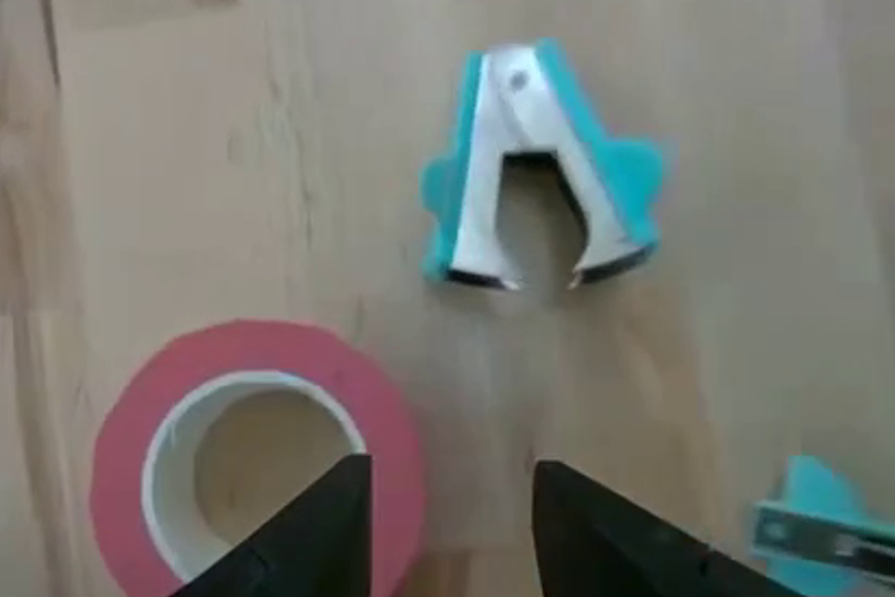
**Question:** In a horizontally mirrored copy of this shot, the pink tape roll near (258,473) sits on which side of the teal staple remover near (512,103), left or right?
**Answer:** right

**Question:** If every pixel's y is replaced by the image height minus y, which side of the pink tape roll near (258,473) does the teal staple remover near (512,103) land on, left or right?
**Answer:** right

